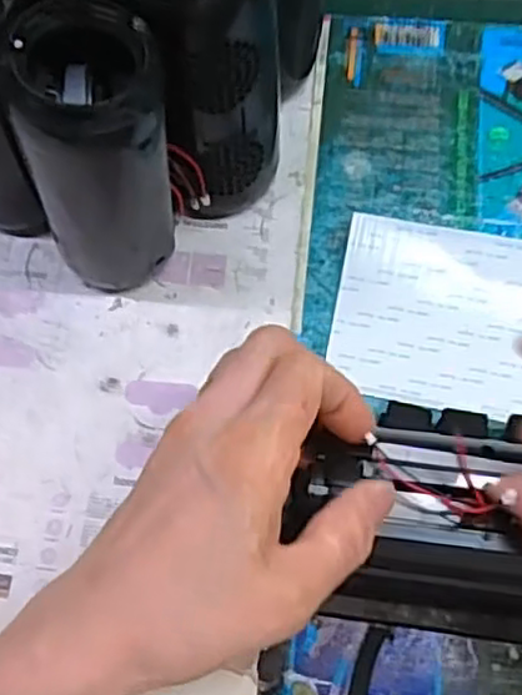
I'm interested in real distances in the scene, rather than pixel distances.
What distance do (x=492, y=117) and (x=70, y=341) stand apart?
10.40 inches

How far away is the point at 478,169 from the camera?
44.6cm

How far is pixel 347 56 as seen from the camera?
18.46 inches

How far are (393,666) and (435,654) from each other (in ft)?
0.062

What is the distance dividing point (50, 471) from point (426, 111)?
284mm

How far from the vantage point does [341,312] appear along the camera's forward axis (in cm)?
41.1

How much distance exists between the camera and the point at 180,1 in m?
0.312

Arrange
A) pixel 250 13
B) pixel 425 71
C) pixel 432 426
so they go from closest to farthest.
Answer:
pixel 250 13 < pixel 432 426 < pixel 425 71

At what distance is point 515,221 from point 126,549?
27.6 centimetres

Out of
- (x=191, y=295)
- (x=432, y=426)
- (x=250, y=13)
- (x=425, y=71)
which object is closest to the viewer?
(x=250, y=13)

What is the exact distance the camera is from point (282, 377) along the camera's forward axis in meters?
0.293

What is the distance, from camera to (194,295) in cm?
41.7

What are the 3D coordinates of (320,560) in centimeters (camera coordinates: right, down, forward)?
(2.0, 7.2, 27.3)

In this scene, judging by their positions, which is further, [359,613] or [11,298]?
[11,298]

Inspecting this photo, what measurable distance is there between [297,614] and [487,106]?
319 millimetres

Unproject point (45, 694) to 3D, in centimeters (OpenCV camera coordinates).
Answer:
(-7.0, 11.3, 25.9)

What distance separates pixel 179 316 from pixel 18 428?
98mm

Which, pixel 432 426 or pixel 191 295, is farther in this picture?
pixel 191 295

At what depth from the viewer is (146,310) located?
415 millimetres

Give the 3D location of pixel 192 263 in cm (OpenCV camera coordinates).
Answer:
(-3.6, -4.4, 42.2)

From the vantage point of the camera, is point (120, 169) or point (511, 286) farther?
point (511, 286)

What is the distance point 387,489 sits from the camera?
0.986ft

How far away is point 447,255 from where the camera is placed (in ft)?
1.362
